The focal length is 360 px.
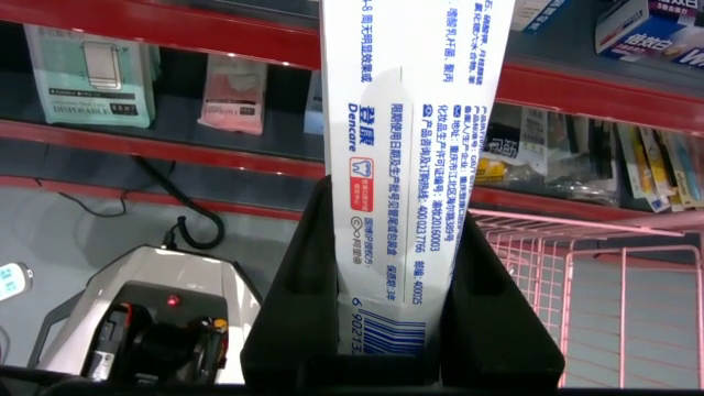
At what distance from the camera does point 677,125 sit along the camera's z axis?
0.373 metres

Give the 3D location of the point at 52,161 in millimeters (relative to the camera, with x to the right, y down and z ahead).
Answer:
(-831, -107, 1023)

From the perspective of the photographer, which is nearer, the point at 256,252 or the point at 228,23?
the point at 228,23

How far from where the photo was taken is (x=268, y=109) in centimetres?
72.6

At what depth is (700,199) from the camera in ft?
2.450

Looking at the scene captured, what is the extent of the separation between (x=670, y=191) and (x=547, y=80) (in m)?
0.629

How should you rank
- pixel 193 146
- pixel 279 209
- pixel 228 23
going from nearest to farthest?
pixel 228 23 → pixel 193 146 → pixel 279 209

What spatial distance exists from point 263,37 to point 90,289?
924 mm

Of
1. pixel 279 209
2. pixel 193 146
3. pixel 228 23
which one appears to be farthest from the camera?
pixel 279 209

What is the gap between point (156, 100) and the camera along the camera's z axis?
0.703 metres

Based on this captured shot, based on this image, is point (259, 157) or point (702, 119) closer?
point (702, 119)

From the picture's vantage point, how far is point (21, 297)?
43.69 inches

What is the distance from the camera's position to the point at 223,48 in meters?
0.330

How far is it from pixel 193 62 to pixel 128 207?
0.630 meters

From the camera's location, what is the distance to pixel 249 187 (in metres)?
1.083

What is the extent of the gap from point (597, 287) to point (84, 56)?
5.089 feet

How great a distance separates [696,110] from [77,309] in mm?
1223

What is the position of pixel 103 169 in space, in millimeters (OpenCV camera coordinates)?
(-694, -83, 1036)

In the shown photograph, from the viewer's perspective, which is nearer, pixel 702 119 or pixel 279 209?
pixel 702 119

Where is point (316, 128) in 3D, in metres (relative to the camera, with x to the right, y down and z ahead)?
(-0.061, -0.138, 0.711)

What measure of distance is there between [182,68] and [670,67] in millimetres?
747

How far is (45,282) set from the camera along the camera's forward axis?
43.88 inches

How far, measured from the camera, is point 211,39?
323 mm
